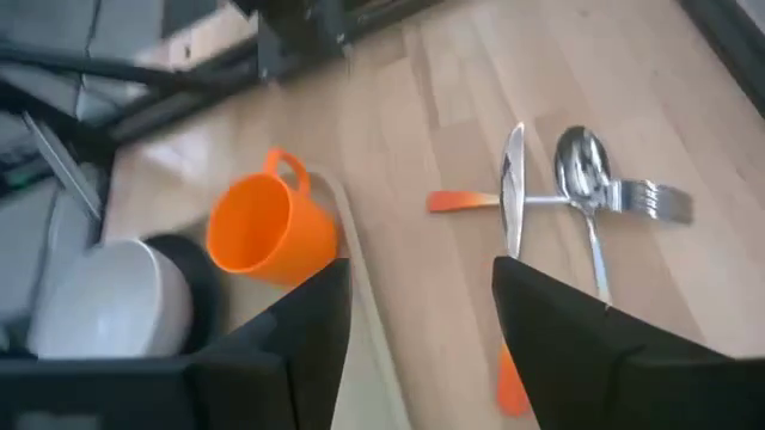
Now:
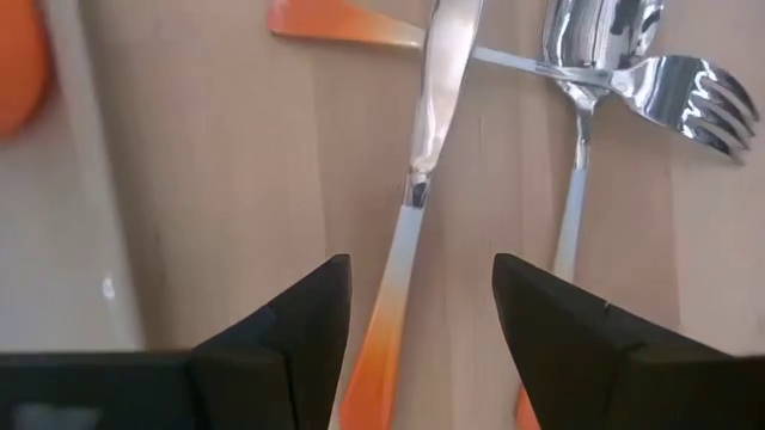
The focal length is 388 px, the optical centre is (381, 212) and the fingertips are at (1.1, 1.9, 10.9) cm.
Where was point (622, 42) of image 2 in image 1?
[592, 180]
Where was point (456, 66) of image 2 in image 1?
[518, 206]
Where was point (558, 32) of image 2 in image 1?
[561, 180]
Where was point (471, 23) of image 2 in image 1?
[521, 186]
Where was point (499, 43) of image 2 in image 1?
[535, 193]
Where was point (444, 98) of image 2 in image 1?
[515, 224]
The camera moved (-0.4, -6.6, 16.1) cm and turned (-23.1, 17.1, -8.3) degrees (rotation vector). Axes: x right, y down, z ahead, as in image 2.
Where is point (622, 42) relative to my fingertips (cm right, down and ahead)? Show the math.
Match in image 1: (592, 180)
Lens distortion: small
Without the rotation = (592, 180) rotated by (23.1, -17.1, 8.3) degrees = (486, 45)
Disparity in x = 486 - 622 = -136 px
Pixels from centre = 486 - 381 = 105 px
Depth = (focal length * move right - pixels from centre * move ahead) / disparity = (388 * (-0.4) - 105 * 16.1) / (-136) = (-155.2 - 1690.5) / (-136) = -1845.7 / (-136) = 13.6 cm
Right of the camera = (x - centre x) * depth / focal length = (622 - 381) * 13.6 / 388 = 8.4 cm
Down from the camera = (y - centre y) * depth / focal length = (42 - 212) * 13.6 / 388 = -6.0 cm
Offset = (right, down, depth) - fingertips = (8.4, -6.0, 13.6) - (1.1, 1.9, 10.9) = (7.3, -7.9, 2.7) cm
Would the fingertips close on that exact spot? no
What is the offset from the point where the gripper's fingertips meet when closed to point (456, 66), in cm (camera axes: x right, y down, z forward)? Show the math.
Match in image 1: (518, 206)
Lens distortion: small
Without the rotation = (518, 206) rotated by (23.1, -17.1, 8.3) degrees = (413, 57)
Disparity in x = 413 - 456 = -43 px
Pixels from centre = 413 - 381 = 32 px
Depth = (focal length * move right - pixels from centre * move ahead) / disparity = (388 * (-0.4) - 32 * 16.1) / (-43) = (-155.2 - 515.2) / (-43) = -670.4 / (-43) = 15.6 cm
Right of the camera = (x - centre x) * depth / focal length = (456 - 381) * 15.6 / 388 = 3.0 cm
Down from the camera = (y - centre y) * depth / focal length = (66 - 212) * 15.6 / 388 = -5.9 cm
Offset = (right, down, depth) - fingertips = (3.0, -5.9, 15.6) - (1.1, 1.9, 10.9) = (1.9, -7.8, 4.7) cm
Would the fingertips close on that exact spot? no
